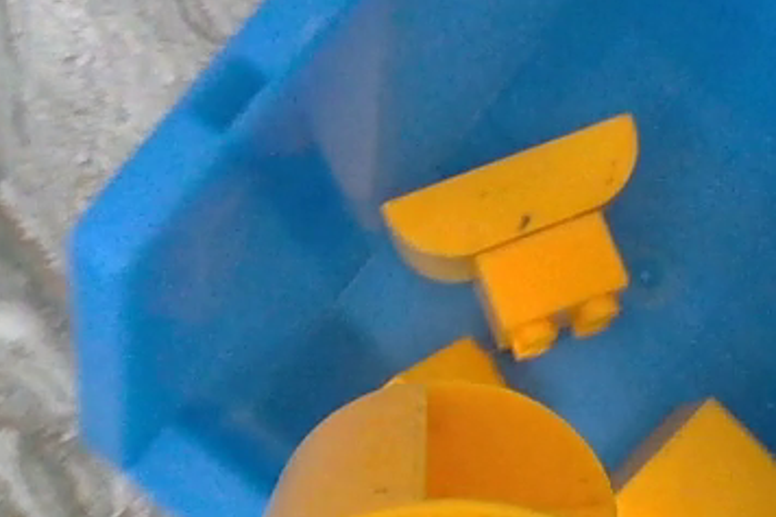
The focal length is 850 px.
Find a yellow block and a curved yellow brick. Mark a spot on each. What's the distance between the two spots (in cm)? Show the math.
Yellow block: pixel (705, 500), depth ≈ 18.8 cm
Curved yellow brick: pixel (554, 182), depth ≈ 19.9 cm
Offset in the image plane ≈ 7.9 cm
Depth offset = 19.9 − 18.8 = 1.1 cm
Distance = √(offset in the image plane² + depth offset²) = √(7.9² + 1.1²) = 8.0 cm
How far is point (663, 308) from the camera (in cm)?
22.7
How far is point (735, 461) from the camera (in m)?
0.190
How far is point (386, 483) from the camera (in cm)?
6.6
